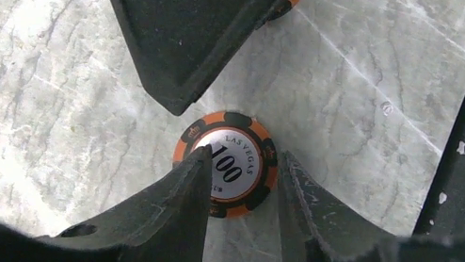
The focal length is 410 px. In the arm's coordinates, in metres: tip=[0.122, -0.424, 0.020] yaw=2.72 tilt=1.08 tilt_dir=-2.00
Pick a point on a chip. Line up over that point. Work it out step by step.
Chip: at (230, 131)
Going straight down, the gripper lands at: (244, 158)
Gap right in the picture ≈ -0.006 m
Gap up in the picture ≈ 0.011 m
Picture right, in the arm's axes = (cos(yaw), sin(yaw)) = (cos(2.72), sin(2.72)) = (-0.912, 0.409)
Picture up, in the arm's axes = (-sin(yaw), cos(yaw)) = (-0.409, -0.912)
Move = gap right × picture right + gap up × picture up = -0.006 × (-0.912, 0.409) + 0.011 × (-0.409, -0.912) = (0.001, -0.012) m
New position = tip + move = (0.122, -0.424) + (0.001, -0.012) = (0.123, -0.436) m
Length of the move = √(0.001² + (-0.012)²) = 0.012 m
Lined up already (within 0.02 m)? 0.012 < 0.02, so yes
